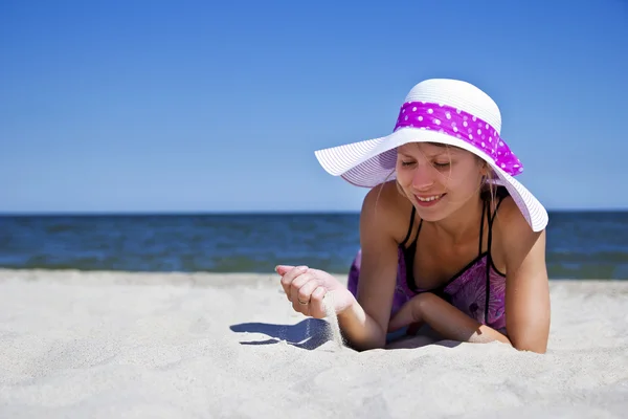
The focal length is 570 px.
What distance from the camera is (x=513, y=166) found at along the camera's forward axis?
257 cm

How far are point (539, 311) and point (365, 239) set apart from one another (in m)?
0.88

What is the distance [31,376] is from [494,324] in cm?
235

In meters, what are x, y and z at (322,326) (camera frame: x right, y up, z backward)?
(0.05, -0.65, -3.20)

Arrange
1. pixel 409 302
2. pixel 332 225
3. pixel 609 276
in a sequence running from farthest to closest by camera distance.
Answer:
pixel 332 225
pixel 609 276
pixel 409 302

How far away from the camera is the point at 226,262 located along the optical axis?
1086 centimetres

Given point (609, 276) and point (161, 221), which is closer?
point (609, 276)

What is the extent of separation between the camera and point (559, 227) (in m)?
25.0

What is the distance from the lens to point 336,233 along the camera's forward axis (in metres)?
22.6

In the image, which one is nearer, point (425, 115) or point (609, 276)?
point (425, 115)

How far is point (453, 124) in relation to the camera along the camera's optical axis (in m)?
2.35

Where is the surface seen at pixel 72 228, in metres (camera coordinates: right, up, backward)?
(-10.81, -0.87, -25.61)

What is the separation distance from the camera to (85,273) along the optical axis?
22.1 feet

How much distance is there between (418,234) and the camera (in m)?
2.96

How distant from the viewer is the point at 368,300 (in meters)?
2.89

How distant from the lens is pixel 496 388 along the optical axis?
1877mm

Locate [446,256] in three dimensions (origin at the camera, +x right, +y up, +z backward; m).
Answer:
(0.69, -0.24, -2.98)

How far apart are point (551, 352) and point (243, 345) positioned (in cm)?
144

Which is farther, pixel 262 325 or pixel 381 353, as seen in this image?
pixel 262 325

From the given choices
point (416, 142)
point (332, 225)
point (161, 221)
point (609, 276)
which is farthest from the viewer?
point (161, 221)

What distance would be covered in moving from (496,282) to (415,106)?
1.07 meters

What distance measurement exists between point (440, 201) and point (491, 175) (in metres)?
0.34

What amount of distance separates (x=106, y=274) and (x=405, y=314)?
4.82m
